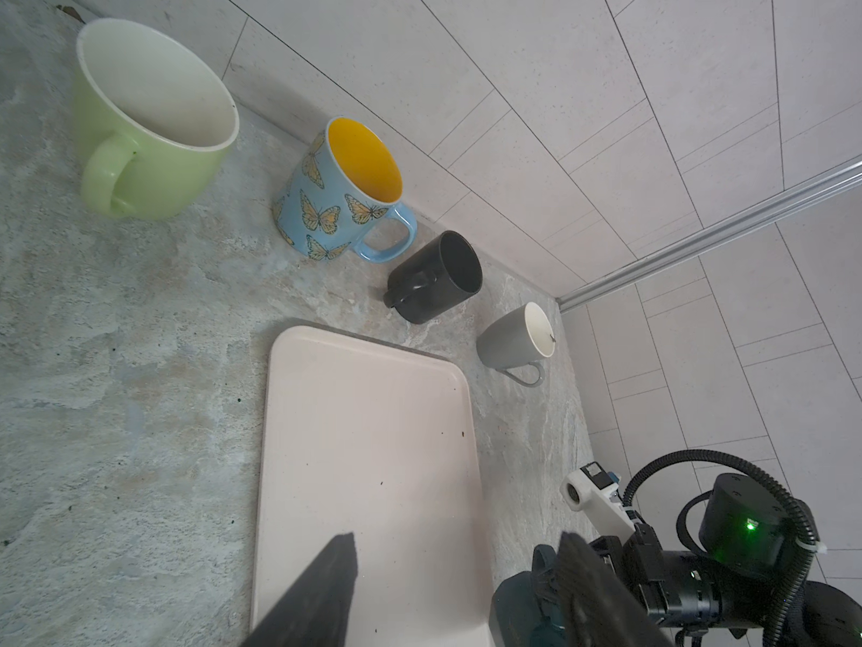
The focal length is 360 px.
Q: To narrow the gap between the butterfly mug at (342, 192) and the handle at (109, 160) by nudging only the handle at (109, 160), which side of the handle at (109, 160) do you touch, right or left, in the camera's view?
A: Left
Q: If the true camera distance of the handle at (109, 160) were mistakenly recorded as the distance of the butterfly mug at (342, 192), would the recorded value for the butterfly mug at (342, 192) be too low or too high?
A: Too low
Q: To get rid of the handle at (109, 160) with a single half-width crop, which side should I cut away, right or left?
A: Left
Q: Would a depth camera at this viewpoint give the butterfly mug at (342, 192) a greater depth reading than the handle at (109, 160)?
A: Yes
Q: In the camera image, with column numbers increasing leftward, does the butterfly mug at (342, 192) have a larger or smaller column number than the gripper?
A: Larger
